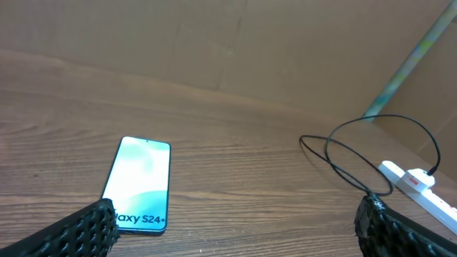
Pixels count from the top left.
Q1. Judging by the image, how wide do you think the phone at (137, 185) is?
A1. Approx. 7.3 centimetres.

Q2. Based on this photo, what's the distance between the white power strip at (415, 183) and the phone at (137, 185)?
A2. Approx. 58.7 centimetres.

